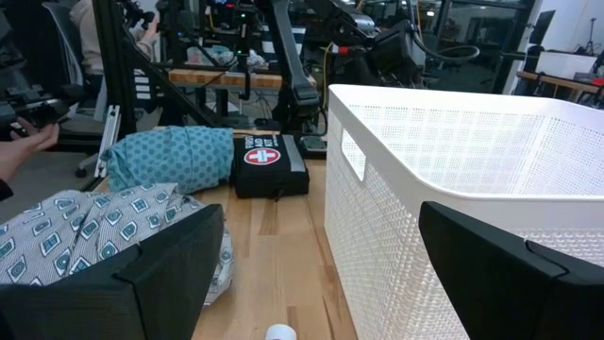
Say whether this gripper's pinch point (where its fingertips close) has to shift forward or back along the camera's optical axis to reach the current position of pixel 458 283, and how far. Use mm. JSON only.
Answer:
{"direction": "back", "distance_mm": 22}

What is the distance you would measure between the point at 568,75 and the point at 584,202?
11.330 ft

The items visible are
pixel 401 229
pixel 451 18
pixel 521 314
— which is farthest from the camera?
pixel 451 18

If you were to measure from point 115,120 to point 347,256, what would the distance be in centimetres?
53.3

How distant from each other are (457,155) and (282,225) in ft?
0.963

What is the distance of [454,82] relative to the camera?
4.697 meters

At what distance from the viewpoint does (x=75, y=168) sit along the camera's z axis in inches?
23.80

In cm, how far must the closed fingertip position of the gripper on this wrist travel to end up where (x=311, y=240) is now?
35.8

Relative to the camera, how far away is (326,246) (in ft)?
1.456

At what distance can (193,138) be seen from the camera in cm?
52.1

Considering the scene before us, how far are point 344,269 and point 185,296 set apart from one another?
0.306 metres

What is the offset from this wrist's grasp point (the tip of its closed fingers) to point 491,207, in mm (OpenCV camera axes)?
(97, 3, 64)

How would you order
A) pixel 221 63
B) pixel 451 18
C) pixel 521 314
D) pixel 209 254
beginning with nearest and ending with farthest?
pixel 521 314, pixel 209 254, pixel 221 63, pixel 451 18

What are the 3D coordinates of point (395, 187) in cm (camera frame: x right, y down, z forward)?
(6.0, 1.2, 19.4)

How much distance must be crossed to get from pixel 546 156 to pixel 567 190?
0.059 m

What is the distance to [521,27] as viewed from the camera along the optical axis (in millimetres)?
4479

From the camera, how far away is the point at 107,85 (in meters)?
0.592

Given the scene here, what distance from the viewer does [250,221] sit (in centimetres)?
48.8

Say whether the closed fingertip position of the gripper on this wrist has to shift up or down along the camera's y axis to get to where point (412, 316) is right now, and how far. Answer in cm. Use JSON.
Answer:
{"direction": "down", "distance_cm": 9.0}

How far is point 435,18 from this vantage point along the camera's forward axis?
14.551 ft

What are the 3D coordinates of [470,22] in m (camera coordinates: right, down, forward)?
(2.467, -2.134, 4.455)

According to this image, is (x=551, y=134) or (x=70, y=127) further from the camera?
(x=70, y=127)

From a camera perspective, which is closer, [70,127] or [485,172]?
[485,172]

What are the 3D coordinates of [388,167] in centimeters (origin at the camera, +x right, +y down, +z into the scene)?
(5.8, -0.1, 20.7)

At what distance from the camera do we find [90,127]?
707 mm

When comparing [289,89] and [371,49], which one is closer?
[371,49]

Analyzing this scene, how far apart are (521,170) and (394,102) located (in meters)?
0.256
